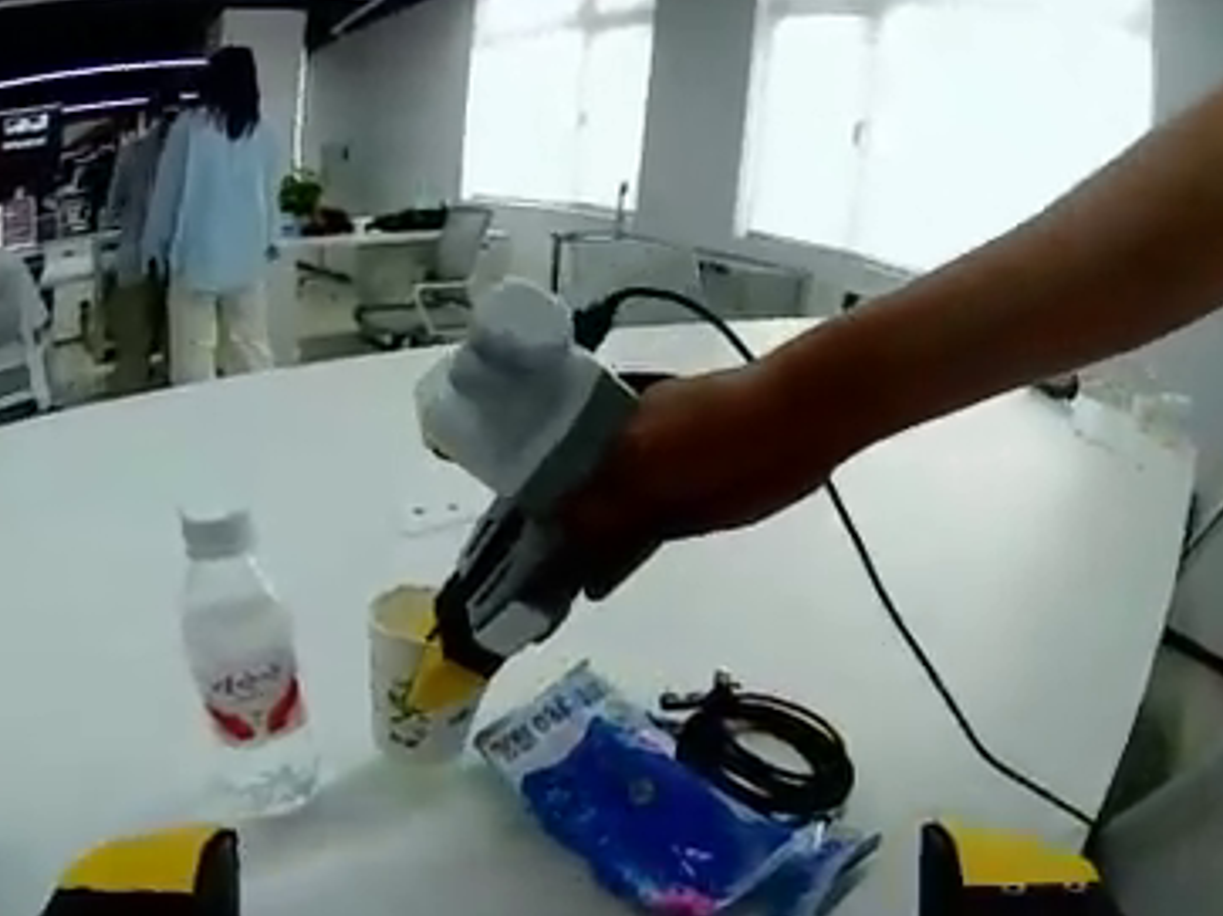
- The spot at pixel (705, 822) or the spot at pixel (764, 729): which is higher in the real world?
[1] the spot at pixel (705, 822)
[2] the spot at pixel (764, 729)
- 1
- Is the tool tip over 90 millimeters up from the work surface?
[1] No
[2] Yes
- 2
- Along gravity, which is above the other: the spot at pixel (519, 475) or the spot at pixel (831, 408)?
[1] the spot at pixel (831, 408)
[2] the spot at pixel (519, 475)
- 1
